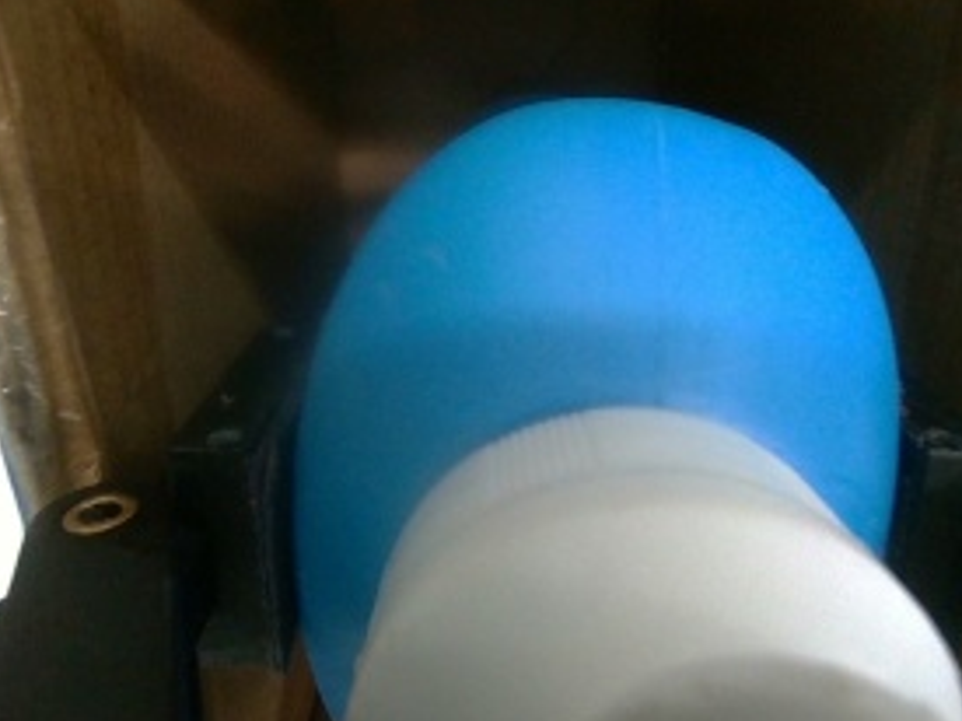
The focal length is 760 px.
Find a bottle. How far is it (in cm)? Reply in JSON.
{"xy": [603, 404], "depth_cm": 6.8}
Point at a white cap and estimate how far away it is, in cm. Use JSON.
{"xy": [634, 589], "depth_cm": 4.7}
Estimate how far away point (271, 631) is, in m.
0.075
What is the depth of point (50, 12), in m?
0.071
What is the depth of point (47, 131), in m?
0.070
